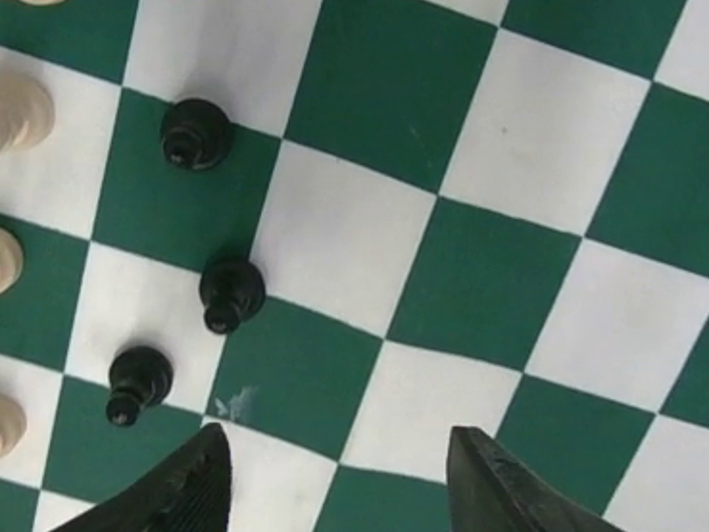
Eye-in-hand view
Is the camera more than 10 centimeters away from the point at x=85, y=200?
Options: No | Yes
Yes
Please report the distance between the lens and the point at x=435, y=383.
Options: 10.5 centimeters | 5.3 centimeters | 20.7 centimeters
20.7 centimeters
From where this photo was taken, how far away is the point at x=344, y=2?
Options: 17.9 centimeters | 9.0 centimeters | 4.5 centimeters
17.9 centimeters
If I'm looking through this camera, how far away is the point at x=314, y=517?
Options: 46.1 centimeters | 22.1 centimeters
22.1 centimeters
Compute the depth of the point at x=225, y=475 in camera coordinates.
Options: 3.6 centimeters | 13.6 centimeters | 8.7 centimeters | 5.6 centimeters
13.6 centimeters
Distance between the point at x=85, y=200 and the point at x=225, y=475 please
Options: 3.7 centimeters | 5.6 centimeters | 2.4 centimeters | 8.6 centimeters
8.6 centimeters
